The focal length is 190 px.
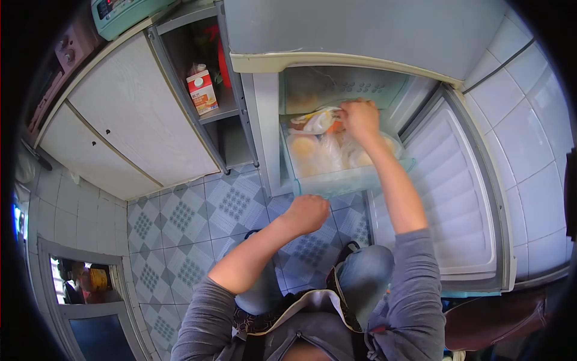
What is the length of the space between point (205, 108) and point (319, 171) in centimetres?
40.5

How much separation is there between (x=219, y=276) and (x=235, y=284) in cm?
3.3

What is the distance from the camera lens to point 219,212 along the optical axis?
0.82 metres

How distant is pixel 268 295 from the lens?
403mm

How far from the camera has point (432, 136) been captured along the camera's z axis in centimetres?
37.3

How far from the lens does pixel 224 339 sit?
20.7 centimetres

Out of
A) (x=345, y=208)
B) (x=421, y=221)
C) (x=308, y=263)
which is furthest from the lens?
(x=345, y=208)

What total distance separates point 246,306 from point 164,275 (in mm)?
635

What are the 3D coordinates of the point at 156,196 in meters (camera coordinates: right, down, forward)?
(-0.768, 0.018, 0.806)

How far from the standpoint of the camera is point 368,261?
39.9cm

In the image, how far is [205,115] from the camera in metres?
0.51

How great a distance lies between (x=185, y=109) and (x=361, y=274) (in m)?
0.67

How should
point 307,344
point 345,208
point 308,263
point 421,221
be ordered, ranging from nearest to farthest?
point 307,344 < point 421,221 < point 308,263 < point 345,208

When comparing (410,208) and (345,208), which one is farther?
(345,208)

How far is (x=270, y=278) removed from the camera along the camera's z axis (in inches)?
16.30

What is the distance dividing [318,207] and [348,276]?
222 millimetres

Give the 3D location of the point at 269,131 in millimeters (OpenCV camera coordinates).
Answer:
(-63, -149, 421)

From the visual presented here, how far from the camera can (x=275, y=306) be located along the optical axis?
0.41m

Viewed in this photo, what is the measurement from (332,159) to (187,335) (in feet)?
1.62

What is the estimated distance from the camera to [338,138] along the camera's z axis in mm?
498

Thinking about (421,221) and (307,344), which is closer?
(307,344)

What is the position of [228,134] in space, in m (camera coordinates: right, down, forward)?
(-0.347, -0.305, 0.872)

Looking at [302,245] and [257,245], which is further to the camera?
[302,245]
